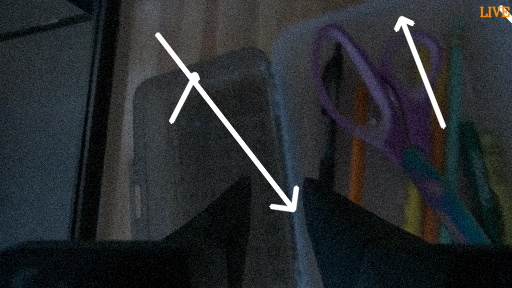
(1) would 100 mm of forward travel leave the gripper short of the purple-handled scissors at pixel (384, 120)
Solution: No
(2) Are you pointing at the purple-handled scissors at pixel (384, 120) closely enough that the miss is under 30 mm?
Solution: No
